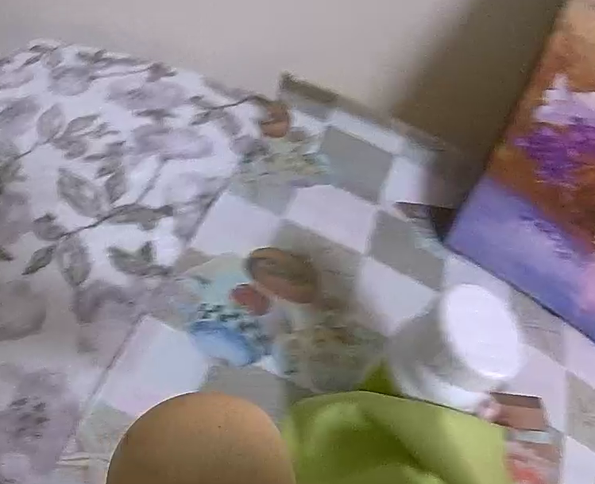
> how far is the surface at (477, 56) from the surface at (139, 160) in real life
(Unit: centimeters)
31.7 centimeters
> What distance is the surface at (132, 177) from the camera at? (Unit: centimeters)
35.8 centimeters
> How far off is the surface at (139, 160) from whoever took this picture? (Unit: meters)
0.373 meters
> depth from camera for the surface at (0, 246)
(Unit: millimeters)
285 millimeters
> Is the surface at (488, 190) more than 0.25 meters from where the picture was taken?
Yep
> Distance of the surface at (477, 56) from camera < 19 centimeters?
Nope
